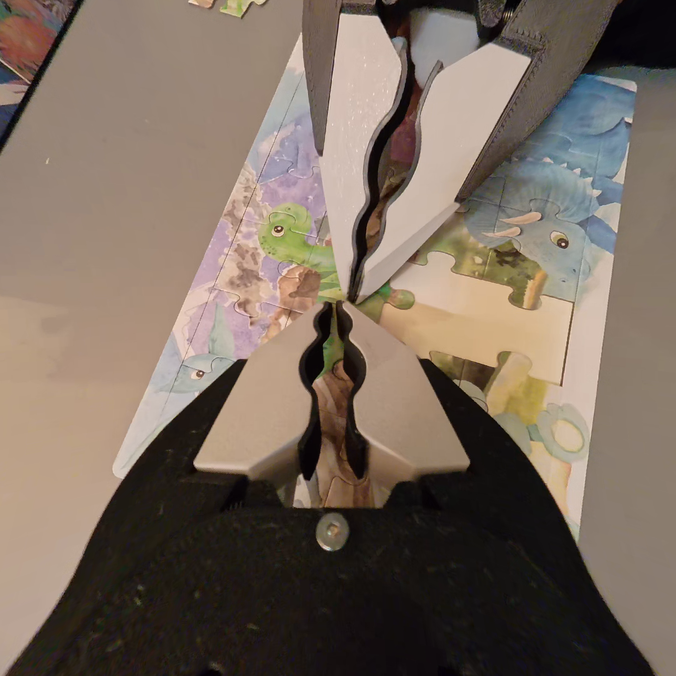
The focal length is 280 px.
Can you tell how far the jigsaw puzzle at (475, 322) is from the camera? 14.8 centimetres
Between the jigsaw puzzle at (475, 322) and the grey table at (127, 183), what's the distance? 22.7 centimetres
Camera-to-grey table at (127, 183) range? 18.1 centimetres
